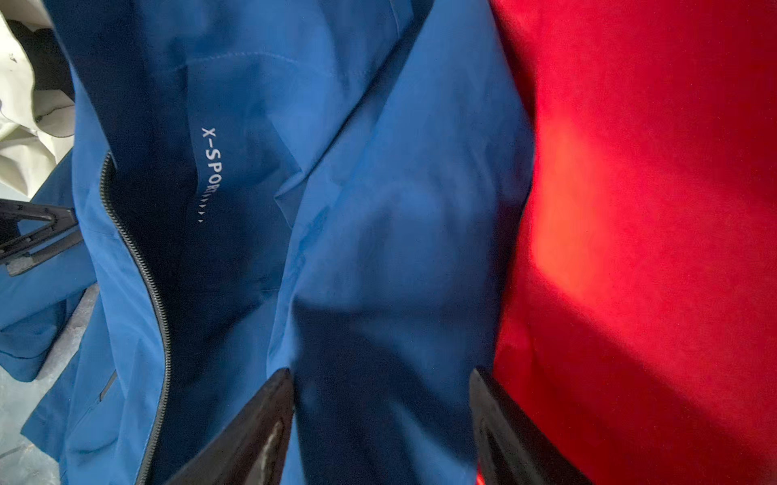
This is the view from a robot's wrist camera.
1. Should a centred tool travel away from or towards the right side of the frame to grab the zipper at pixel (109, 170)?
away from
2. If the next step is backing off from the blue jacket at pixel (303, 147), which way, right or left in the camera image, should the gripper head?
right
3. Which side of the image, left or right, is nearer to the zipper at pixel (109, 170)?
left
